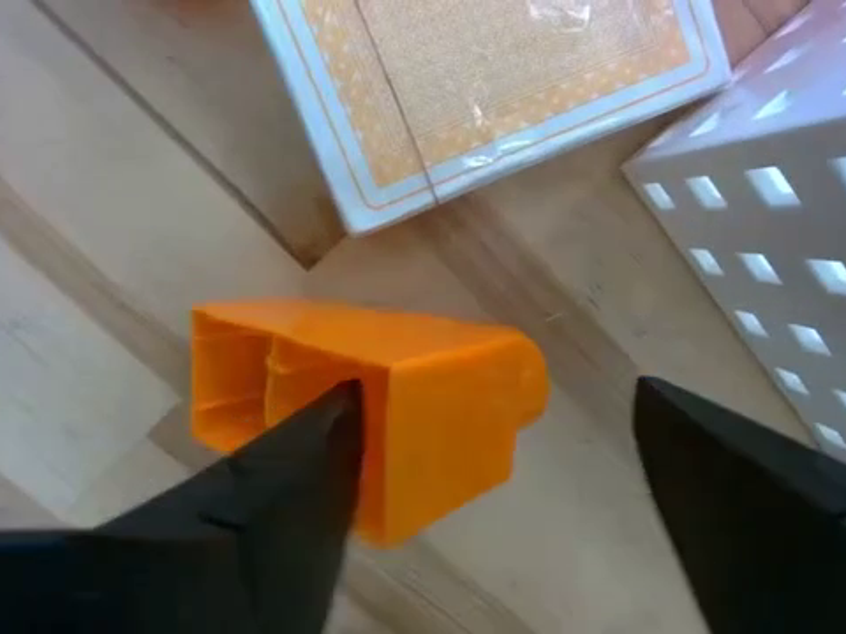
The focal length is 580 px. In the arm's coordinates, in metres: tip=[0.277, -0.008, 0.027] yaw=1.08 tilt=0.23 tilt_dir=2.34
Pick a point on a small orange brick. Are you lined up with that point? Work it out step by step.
Small orange brick: pixel (409, 414)
Going straight down, the gripper lands at: (513, 413)
Error right in the picture ≈ -0.019 m
Error up in the picture ≈ 0.004 m
Picture right, in the arm's axes = (cos(yaw), sin(yaw)) = (cos(1.08), sin(1.08)) = (0.471, 0.882)
Picture up, in the arm's axes = (-sin(yaw), cos(yaw)) = (-0.882, 0.471)
Move = error right · picture right + error up · picture up = -0.019 · (0.471, 0.882) + 0.004 · (-0.882, 0.471) = (-0.012, -0.015) m
New position = tip + move = (0.277, -0.008) + (-0.012, -0.015) = (0.265, -0.023) m
Length of the move = √((-0.012)² + (-0.015)²) = 0.019 m
Lined up (within 0.02 m)? 0.019 < 0.02, so yes
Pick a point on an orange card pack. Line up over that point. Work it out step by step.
Orange card pack: pixel (480, 80)
Going straight down, the gripper lands at: (513, 413)
Error right in the picture ≈ -0.005 m
Error up in the picture ≈ 0.065 m
Picture right, in the arm's axes = (cos(yaw), sin(yaw)) = (cos(1.08), sin(1.08)) = (0.471, 0.882)
Picture up, in the arm's axes = (-sin(yaw), cos(yaw)) = (-0.882, 0.471)
Move = error right · picture right + error up · picture up = -0.005 · (0.471, 0.882) + 0.065 · (-0.882, 0.471) = (-0.060, 0.026) m
New position = tip + move = (0.277, -0.008) + (-0.060, 0.026) = (0.217, 0.018) m
Length of the move = √((-0.060)² + 0.026²) = 0.065 m
Lined up before the move (within 0.02 m)? 0.065 ≥ 0.02, so no
